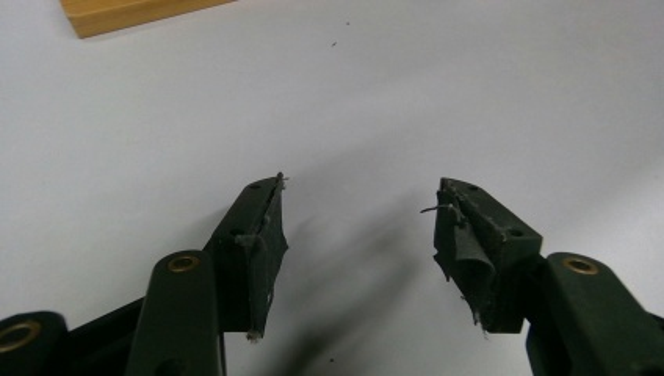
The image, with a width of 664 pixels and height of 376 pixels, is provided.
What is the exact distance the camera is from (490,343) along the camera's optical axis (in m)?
0.108

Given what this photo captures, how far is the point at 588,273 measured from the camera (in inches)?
2.46

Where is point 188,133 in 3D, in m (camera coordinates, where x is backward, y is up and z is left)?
(-0.131, 0.021, 0.055)

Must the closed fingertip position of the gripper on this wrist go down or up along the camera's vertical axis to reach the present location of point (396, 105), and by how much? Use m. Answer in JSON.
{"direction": "up", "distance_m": 0.043}

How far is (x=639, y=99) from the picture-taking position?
0.176 m

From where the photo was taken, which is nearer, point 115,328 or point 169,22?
point 115,328

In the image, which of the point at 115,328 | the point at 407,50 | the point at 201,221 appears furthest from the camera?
the point at 407,50

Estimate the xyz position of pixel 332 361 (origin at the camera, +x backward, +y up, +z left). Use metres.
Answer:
(-0.100, -0.052, -0.001)

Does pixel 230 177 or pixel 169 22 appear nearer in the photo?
pixel 230 177

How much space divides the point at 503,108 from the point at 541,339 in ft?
0.401

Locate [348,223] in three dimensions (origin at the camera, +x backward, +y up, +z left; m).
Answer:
(-0.122, -0.013, -0.006)

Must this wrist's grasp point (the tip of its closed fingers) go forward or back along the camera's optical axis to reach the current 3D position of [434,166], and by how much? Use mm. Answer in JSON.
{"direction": "forward", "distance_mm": 26}

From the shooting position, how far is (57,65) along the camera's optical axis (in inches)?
5.46

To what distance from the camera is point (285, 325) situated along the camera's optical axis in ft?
0.339

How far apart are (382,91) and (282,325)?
0.352 feet

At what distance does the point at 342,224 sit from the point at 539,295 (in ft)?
0.218

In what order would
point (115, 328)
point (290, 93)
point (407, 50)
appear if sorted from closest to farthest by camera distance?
point (115, 328) < point (290, 93) < point (407, 50)

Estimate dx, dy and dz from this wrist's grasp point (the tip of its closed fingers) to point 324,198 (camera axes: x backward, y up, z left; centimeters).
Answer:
(-1.3, 0.3, 1.3)

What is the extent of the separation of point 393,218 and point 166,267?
0.082m

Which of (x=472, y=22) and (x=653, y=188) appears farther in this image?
(x=472, y=22)

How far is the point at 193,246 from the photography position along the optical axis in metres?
0.111

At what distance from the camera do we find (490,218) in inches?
2.94

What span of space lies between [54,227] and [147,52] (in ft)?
0.273

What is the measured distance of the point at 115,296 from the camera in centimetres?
10.1

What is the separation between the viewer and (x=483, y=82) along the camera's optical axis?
0.547 ft

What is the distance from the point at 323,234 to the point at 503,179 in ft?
0.262

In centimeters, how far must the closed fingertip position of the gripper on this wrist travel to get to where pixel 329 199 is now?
1.7
